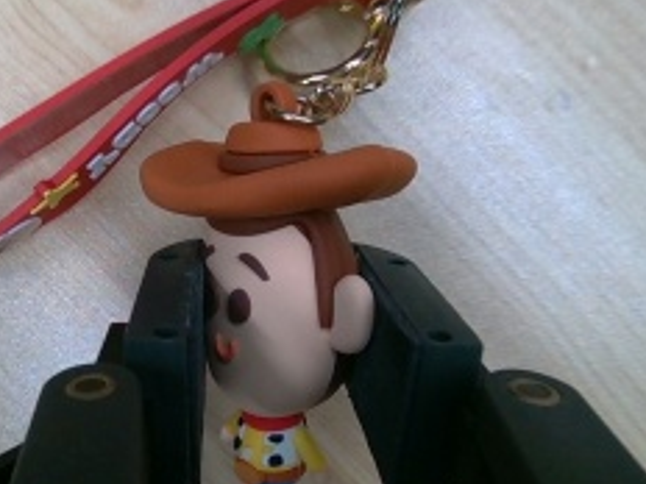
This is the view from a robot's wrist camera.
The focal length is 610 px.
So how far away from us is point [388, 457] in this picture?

82 mm

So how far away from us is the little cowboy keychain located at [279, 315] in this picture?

86 mm

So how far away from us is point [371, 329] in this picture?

89 mm

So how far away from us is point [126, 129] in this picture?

96 mm

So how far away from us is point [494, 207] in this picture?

130 mm

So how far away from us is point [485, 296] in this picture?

130 mm

